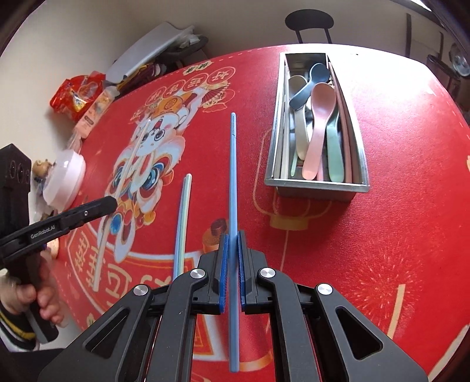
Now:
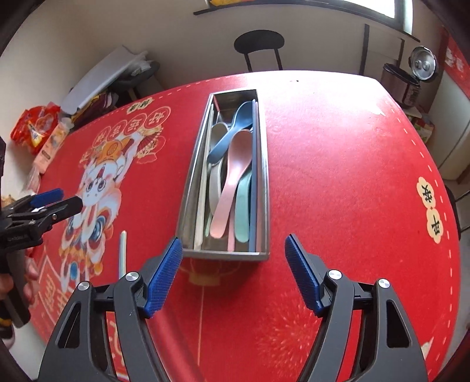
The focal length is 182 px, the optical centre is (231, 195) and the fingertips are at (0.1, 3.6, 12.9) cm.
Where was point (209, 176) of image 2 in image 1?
[291, 119]
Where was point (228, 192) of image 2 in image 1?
[318, 131]
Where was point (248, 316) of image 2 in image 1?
[336, 265]
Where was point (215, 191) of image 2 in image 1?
[303, 130]
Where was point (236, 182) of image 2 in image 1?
[324, 123]
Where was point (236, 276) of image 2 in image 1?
[325, 218]
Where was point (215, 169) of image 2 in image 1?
[299, 113]
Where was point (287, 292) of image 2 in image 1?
[374, 240]
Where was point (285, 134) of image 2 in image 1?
[356, 95]
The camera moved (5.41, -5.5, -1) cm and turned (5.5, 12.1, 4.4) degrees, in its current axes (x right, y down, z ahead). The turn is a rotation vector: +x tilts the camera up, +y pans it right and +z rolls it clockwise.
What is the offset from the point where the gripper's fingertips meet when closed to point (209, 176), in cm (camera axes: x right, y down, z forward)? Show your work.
Same point in image 1: (291, 119)
Lens distortion: too large to triangulate
Depth by eye ≈ 23.6 cm
Right of the camera = (x − centre x) × depth / focal length = (209 − 231) × 23.6 / 182 = -2.9 cm
Down from the camera = (y − centre y) × depth / focal length = (176 − 195) × 23.6 / 182 = -2.5 cm
From the fingertips = (right, down, depth) − fingertips = (-2.9, -2.5, 23.6) − (0.1, 3.6, 12.9) = (-3.0, -6.1, 10.7) cm
Between the fingers? no
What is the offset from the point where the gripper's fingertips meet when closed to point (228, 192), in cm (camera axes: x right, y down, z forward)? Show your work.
Same point in image 1: (318, 131)
Lens distortion: too large to triangulate
Depth by eye ≈ 21.2 cm
Right of the camera = (x − centre x) × depth / focal length = (228 − 231) × 21.2 / 182 = -0.3 cm
Down from the camera = (y − centre y) × depth / focal length = (192 − 195) × 21.2 / 182 = -0.3 cm
From the fingertips = (right, down, depth) − fingertips = (-0.3, -0.3, 21.2) − (0.1, 3.6, 12.9) = (-0.4, -3.9, 8.3) cm
Between the fingers? no
